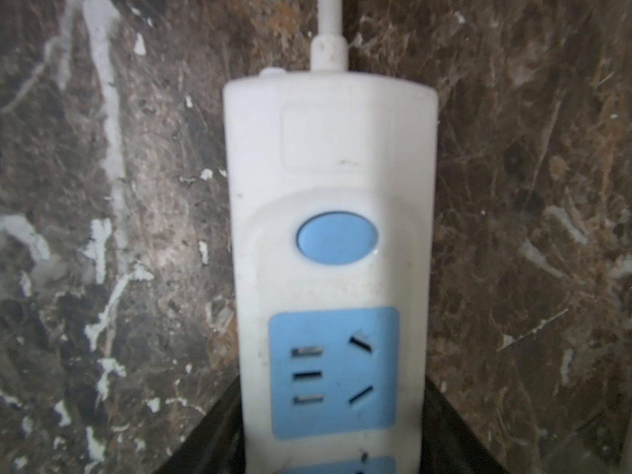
How much distance separates the camera from the small white power strip at pixel x=333, y=164, in centimetres? Answer: 6.2
The spot at pixel x=555, y=414 closer than the spot at pixel x=55, y=254? Answer: No
Check whether the distance from the camera to the spot at pixel x=40, y=56 is below 5.6 cm. Answer: No
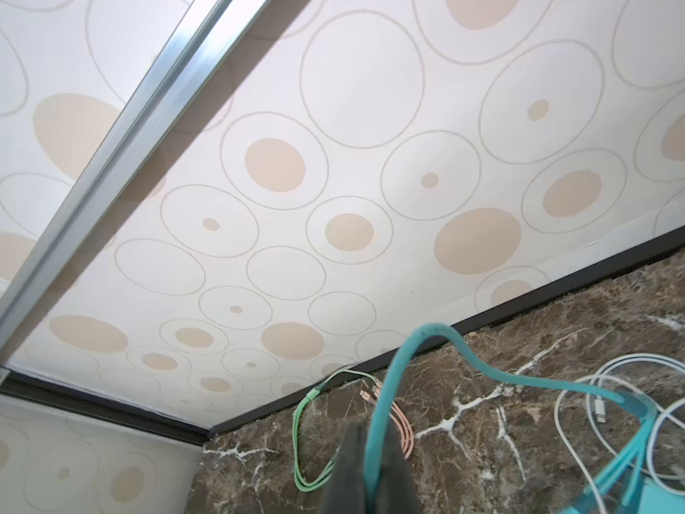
How much distance separates the camera from the spot at pixel x=568, y=194, in centimetres? Answer: 33.0
The spot at pixel x=404, y=112 closer than the spot at pixel x=506, y=401? Answer: Yes
Check whether the distance from the camera to the spot at pixel x=19, y=299 is below 20 cm. Answer: No
